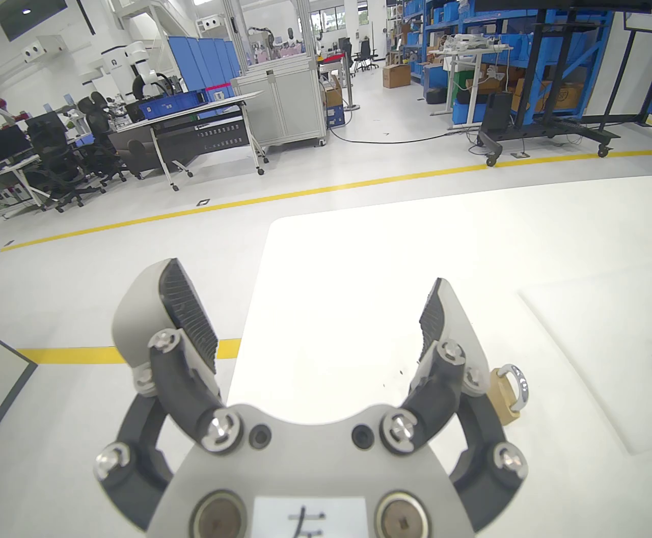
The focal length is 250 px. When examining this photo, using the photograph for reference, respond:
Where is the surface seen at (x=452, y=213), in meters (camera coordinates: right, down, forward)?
(0.256, -0.107, 0.455)

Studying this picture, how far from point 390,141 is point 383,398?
10.226 feet

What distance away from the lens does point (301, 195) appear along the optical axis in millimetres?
2222

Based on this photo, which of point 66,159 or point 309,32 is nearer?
point 309,32

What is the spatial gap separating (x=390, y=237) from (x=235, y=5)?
342.9 centimetres

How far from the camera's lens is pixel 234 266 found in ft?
5.47

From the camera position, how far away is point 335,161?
8.707 feet

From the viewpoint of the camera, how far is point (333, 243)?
0.45 meters

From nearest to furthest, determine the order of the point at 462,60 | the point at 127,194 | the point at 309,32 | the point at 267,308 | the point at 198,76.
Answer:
the point at 267,308, the point at 309,32, the point at 462,60, the point at 127,194, the point at 198,76

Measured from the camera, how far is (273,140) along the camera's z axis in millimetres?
3087

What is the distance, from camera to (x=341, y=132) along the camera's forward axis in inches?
131.12

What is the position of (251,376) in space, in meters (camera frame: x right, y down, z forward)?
(-0.082, 0.135, 0.305)

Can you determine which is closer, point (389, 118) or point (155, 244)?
point (155, 244)

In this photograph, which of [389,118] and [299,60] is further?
[389,118]

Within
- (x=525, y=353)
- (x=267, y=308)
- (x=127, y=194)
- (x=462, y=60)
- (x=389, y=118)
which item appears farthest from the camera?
(x=389, y=118)

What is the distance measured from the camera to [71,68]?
4421mm

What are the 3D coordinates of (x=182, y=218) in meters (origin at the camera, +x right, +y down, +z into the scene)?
(-1.298, -0.494, 2.309)

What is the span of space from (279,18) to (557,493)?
153.75 inches

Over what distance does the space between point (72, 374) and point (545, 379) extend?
190.8 centimetres

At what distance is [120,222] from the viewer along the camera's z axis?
8.329 ft

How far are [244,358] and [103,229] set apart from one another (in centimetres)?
312.8

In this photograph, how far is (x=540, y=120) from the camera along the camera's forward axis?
6.778ft

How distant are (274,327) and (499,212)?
447 mm
